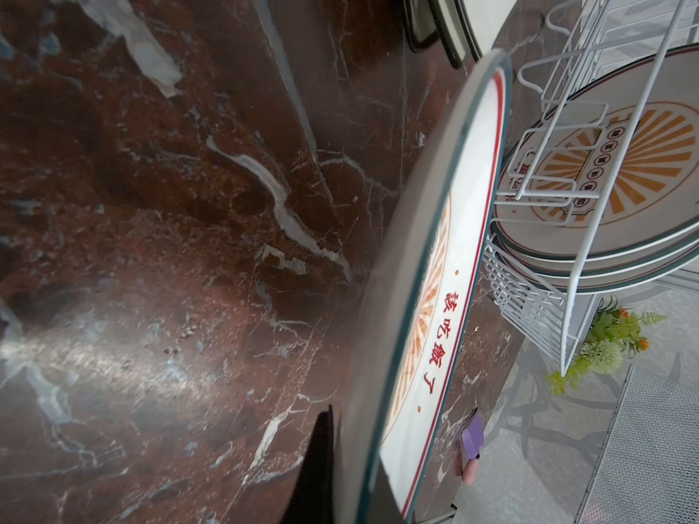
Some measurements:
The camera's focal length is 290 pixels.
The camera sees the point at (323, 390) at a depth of 0.228 m.
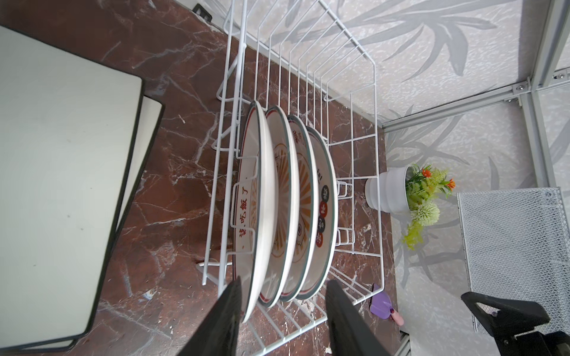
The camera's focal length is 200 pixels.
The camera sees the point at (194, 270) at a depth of 0.261 m.
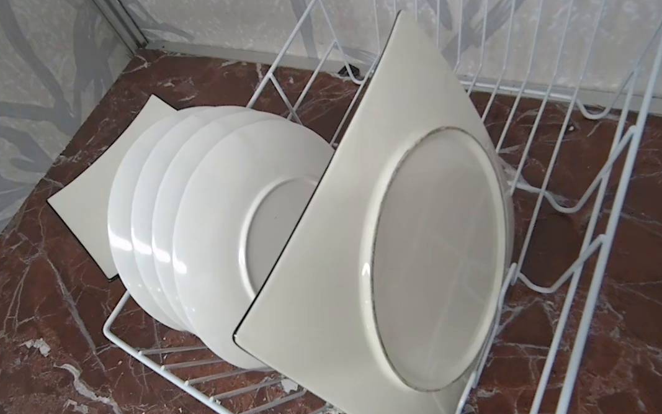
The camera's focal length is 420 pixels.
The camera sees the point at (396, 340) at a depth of 0.239 m.
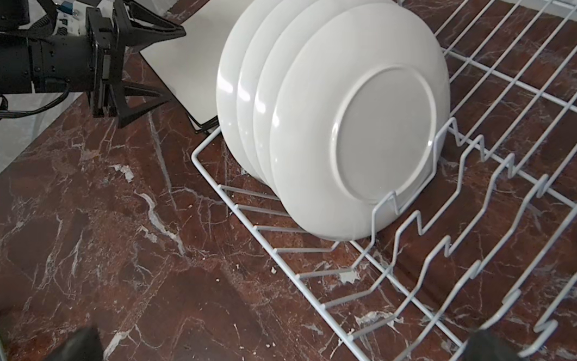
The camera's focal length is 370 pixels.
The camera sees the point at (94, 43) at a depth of 0.352 m.
